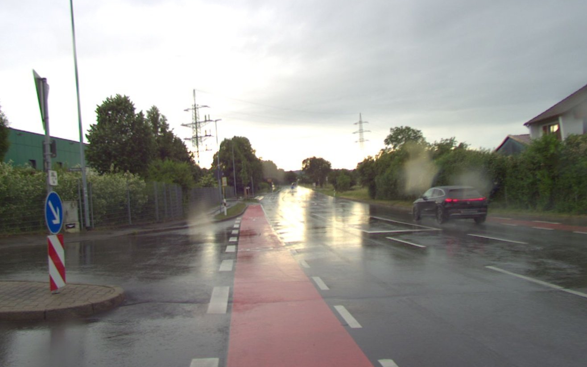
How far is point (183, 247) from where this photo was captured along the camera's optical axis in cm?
3054

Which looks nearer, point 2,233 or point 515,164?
point 2,233

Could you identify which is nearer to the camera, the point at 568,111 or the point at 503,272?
the point at 503,272

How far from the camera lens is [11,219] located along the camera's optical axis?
16233mm

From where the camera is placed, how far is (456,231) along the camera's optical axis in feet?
57.7

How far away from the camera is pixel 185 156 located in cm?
3729

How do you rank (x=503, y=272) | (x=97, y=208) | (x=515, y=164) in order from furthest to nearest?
1. (x=515, y=164)
2. (x=97, y=208)
3. (x=503, y=272)

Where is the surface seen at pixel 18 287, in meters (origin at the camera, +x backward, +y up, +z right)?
(-16.05, -3.89, -10.56)

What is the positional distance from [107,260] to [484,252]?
51.7ft

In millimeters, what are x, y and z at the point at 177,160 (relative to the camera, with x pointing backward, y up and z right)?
(-37240, 1871, -9953)

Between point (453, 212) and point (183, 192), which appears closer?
point (453, 212)

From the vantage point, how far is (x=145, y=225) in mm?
21683

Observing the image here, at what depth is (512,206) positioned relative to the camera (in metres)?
24.9

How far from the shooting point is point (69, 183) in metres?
17.7

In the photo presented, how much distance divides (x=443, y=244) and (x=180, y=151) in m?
28.6

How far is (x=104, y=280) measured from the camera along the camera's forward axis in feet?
64.4

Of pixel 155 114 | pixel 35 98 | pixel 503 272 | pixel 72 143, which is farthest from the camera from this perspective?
pixel 72 143

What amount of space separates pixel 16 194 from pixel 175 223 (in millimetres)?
9701

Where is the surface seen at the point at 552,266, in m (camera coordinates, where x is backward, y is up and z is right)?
(-21.52, -3.72, 11.74)

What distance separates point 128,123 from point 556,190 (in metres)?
23.0

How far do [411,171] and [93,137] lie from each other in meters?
25.4

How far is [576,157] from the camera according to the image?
20712 mm

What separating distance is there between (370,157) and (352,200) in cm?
734
